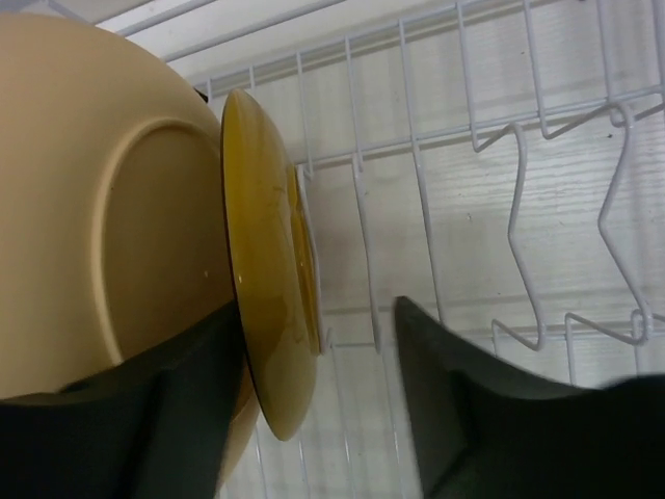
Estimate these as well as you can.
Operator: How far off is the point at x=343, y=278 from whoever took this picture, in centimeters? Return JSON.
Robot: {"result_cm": 25.9}
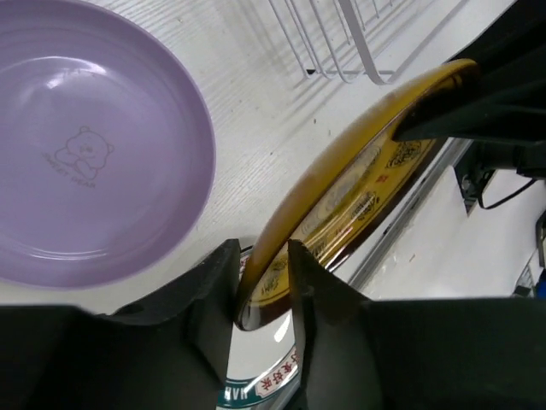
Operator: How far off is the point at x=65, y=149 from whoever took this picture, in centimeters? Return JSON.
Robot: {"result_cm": 24.3}
